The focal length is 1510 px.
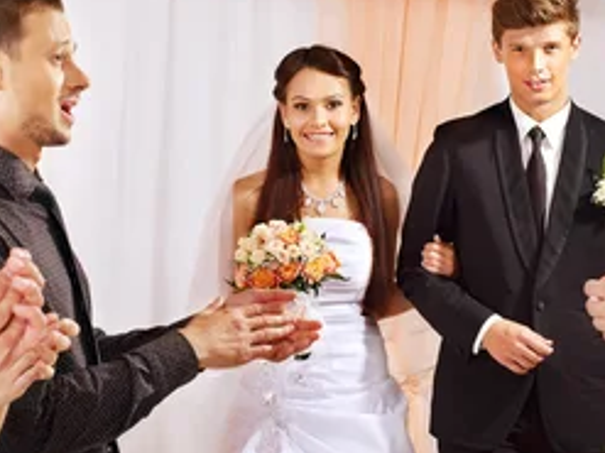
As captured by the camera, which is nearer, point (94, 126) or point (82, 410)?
point (82, 410)

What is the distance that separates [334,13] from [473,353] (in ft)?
3.48

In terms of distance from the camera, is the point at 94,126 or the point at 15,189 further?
the point at 94,126

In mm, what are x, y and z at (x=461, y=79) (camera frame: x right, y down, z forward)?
(460, -425, 4342)

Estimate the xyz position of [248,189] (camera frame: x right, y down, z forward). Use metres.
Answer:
(-0.15, -0.10, 4.29)

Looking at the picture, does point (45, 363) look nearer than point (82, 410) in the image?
Yes

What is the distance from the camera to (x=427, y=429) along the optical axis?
440 cm

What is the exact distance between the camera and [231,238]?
4.26 m

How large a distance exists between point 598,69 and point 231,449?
1.51 metres

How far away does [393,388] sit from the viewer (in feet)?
13.8

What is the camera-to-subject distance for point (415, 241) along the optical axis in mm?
4178

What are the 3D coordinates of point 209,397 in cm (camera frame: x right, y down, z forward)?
(-27, 49, 439)

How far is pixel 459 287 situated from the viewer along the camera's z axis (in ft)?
13.6

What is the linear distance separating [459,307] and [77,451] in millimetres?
1479

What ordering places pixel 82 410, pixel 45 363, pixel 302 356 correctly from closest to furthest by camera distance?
1. pixel 45 363
2. pixel 82 410
3. pixel 302 356

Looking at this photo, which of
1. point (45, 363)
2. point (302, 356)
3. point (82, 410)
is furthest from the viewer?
point (302, 356)

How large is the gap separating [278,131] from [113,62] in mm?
536

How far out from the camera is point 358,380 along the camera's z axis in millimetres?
4150

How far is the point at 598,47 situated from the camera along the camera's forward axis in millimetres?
4361

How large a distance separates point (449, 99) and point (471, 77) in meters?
0.09

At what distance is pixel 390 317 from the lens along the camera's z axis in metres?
4.28

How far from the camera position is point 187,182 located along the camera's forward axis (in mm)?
4429

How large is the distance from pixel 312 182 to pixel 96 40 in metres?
0.77
